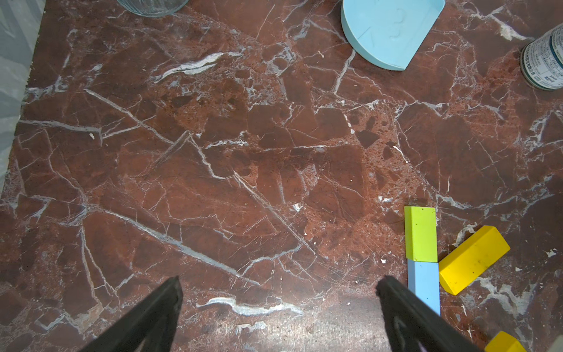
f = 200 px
Input: Which is nearer the fingertip pads, the lime green block seen at <421, 243> or the light blue dustpan?
Output: lime green block
Input: How far apart sideways are the gripper tips and the blue block seen at <423, 273>, and in what direction? Give it in cm.
Output: 16.8 to the right
Input: From the tips of the fingers, how far forward along the approach axis is the blue block seen at <423, 273>? Give it in cm. Just the number.
Output: 9.5
